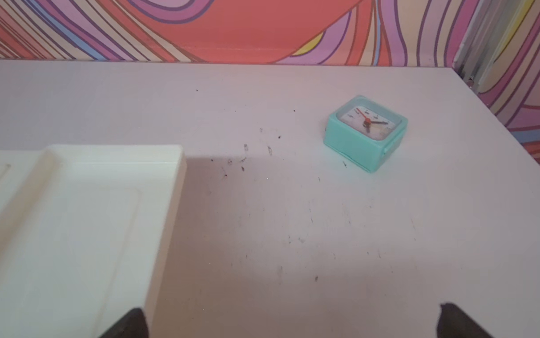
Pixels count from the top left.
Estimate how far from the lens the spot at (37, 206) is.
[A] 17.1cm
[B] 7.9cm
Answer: [A] 17.1cm
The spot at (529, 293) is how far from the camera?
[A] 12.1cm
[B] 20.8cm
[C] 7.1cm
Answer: [B] 20.8cm
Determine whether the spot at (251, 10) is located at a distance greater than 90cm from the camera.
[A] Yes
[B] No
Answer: [B] No
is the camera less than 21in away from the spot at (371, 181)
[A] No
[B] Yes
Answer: [B] Yes
